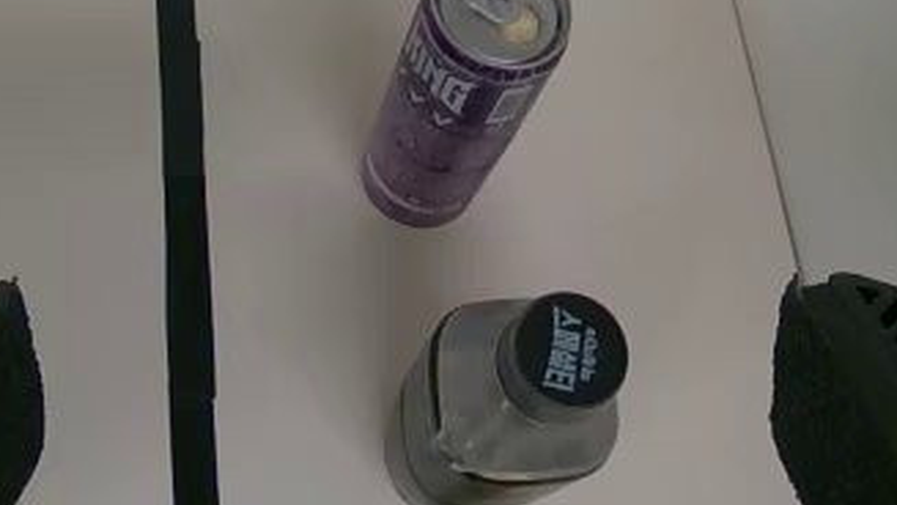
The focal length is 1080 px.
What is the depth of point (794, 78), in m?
0.579
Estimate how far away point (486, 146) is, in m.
0.446
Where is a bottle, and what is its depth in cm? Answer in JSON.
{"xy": [503, 418], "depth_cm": 35.6}
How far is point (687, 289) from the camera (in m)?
0.549
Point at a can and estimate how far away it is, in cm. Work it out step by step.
Pixel: (486, 42)
Edges: (400, 56), (522, 117)
Size in pixels = √((522 − 400)² + (117 − 56)²) = 136 px
Actual size ≈ 5.3 cm
Depth = focal length × actual size / size in pixels = 1080 × 5.3 / 136 = 42.1 cm
